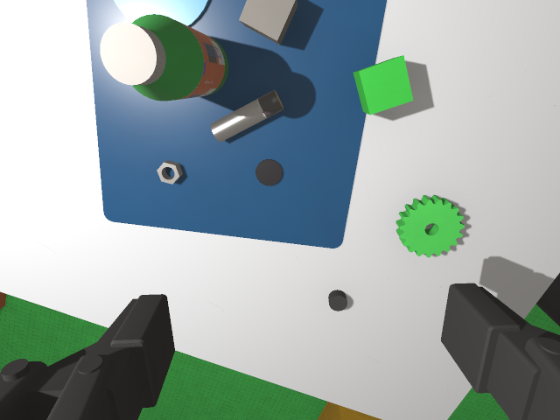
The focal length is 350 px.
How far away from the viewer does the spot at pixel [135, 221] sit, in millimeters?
The camera is 363 millimetres from the spot at pixel [135, 221].
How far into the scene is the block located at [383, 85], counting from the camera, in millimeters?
Depth: 270 millimetres.
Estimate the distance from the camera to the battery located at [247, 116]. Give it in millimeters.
The camera is 300 millimetres from the battery located at [247, 116].
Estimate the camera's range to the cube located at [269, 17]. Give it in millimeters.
260 millimetres.
